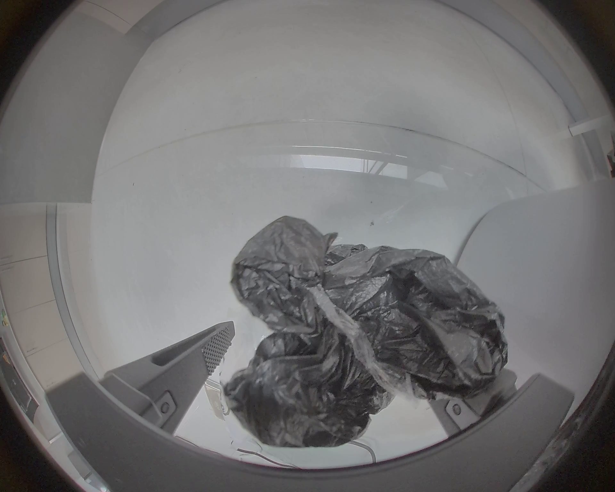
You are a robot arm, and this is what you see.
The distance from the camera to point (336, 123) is 17.2 centimetres.
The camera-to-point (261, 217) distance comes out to 20.8 centimetres.
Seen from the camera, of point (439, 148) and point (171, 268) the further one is point (171, 268).
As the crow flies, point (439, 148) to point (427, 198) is 6.8 centimetres.
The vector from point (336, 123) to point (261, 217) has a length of 15.2 centimetres.
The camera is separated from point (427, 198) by 16.7 centimetres.
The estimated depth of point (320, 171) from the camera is 18.9 centimetres.
